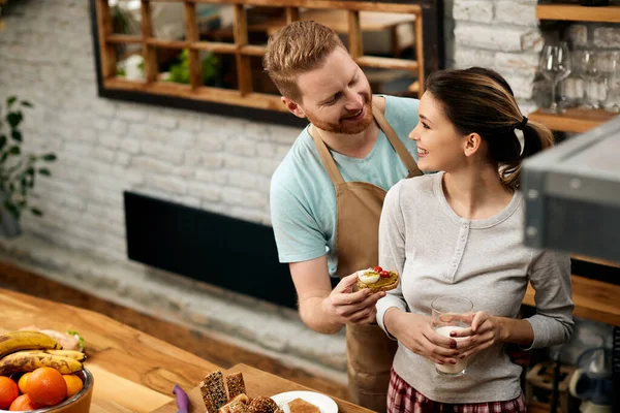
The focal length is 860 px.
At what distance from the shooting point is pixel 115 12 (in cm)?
530

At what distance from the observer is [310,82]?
88.6 inches

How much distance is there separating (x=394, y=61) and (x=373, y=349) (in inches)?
61.5

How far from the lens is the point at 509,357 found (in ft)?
7.06

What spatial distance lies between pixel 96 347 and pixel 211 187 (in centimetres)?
203

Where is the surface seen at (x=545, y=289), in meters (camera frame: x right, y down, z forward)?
(0.57, 0.20, 2.08)

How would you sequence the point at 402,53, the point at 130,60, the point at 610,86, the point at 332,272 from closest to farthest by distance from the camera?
the point at 332,272 → the point at 610,86 → the point at 130,60 → the point at 402,53

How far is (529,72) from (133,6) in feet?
12.5

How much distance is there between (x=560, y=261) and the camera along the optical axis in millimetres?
2047

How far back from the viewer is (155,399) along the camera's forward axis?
2.36 metres

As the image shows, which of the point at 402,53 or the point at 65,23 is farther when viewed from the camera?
the point at 402,53

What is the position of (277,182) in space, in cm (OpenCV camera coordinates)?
(-9, -7, 239)

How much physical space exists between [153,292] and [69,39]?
157 cm

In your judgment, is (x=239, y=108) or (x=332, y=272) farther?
(x=239, y=108)

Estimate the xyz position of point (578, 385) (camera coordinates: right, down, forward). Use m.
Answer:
(1.03, 0.69, 3.30)

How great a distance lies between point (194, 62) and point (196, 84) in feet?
0.37

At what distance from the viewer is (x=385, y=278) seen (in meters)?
2.14

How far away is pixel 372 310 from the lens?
2205 millimetres

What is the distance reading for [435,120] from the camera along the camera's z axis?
6.68 feet

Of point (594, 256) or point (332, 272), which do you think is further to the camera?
point (332, 272)

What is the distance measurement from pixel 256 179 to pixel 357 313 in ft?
7.55

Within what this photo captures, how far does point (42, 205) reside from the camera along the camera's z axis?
5672mm

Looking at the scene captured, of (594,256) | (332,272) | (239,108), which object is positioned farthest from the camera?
(239,108)
